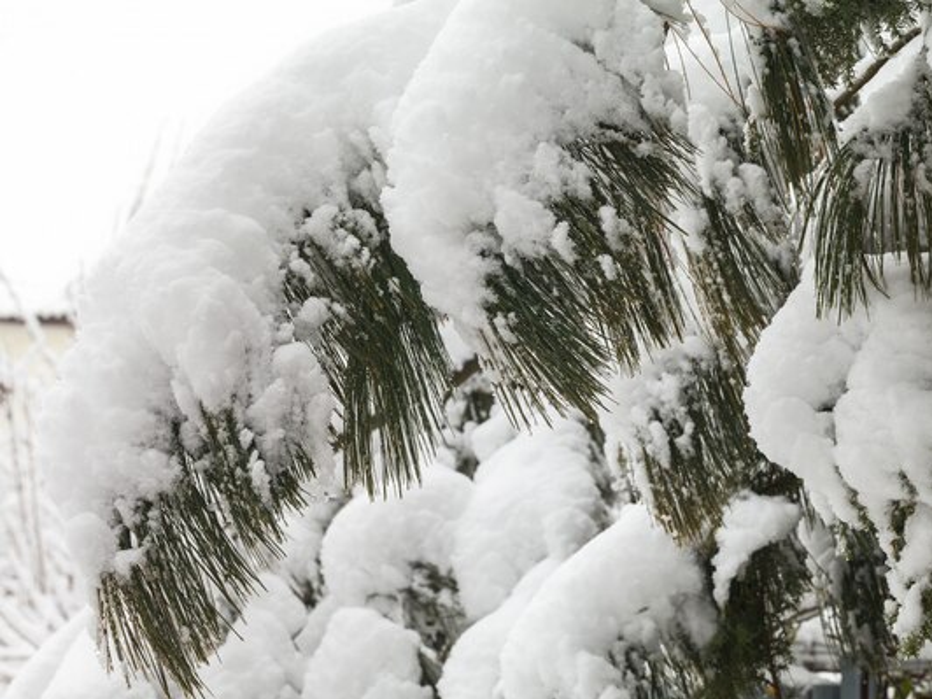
**The clump of snow at [868, 416] and the thin branch at [873, 70]: which one is nearer to the camera?**
the clump of snow

**how far apart the clump of snow at [868, 416] and the thin branch at [873, 70]**
0.45 m

**How wide does the hand have to open to take the thin branch at [873, 70]?**
0.01 m

